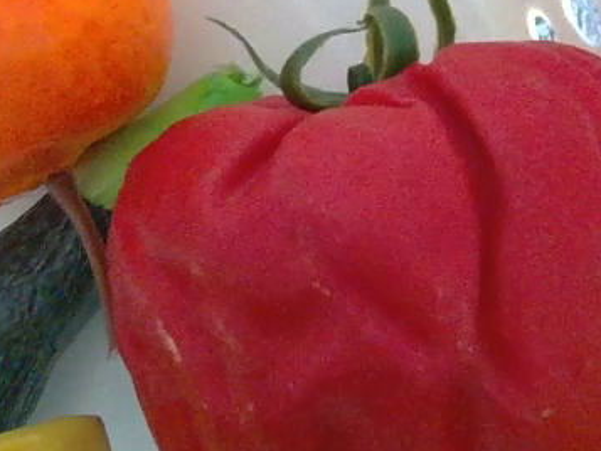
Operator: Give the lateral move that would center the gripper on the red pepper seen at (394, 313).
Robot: 0.2 centimeters right
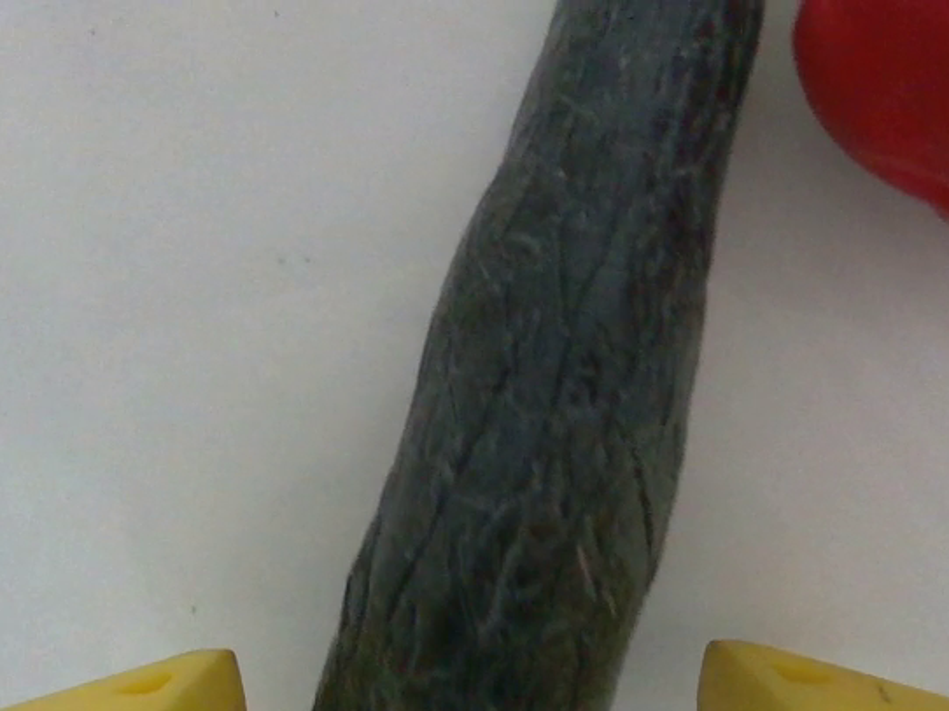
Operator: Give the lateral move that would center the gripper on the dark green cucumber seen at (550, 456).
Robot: 0.7 centimeters right
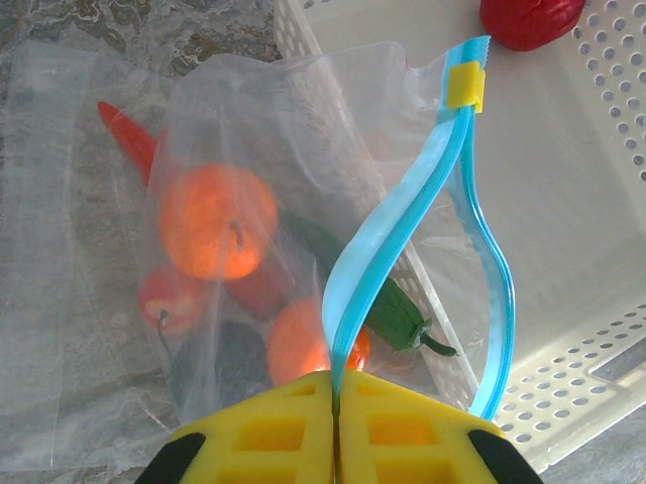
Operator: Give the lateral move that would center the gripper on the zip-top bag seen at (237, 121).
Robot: 6.8 centimeters left
